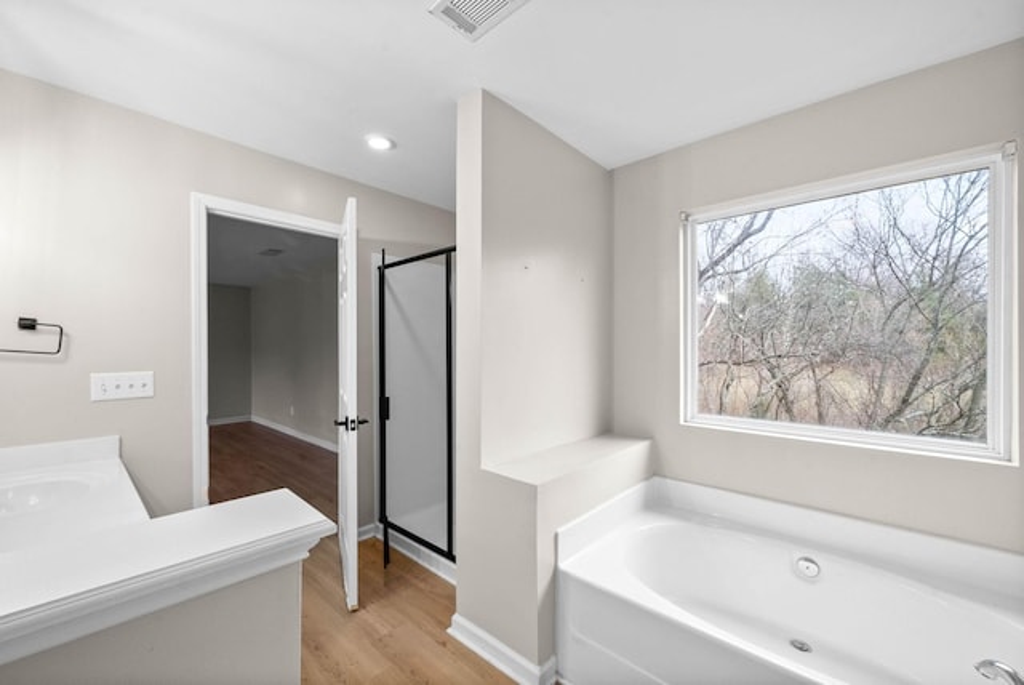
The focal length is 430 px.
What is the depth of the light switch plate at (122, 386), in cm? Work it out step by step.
Edge pixels: (89, 387), (154, 384)
Actual span ≈ 29.0 cm
Apparent span = √((154 - 89)² + (387 - 384)²) = 65 px
Distance from the camera = focal length × actual span / apparent span = 430 × 29.0 / 65 = 191.8 cm
